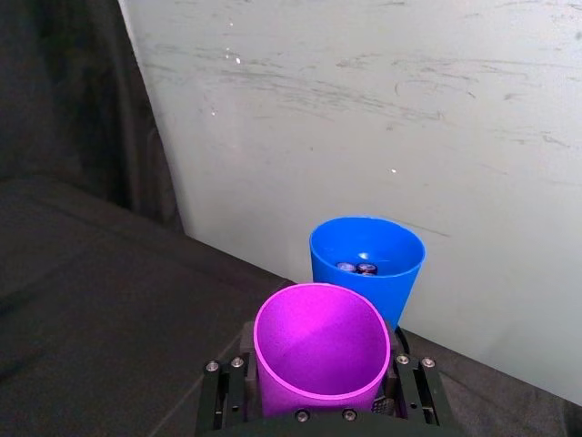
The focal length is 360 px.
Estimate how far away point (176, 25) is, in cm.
70.8
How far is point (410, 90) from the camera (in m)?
0.509
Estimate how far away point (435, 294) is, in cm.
65.3
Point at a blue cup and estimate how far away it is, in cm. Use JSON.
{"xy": [355, 240], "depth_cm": 23.1}
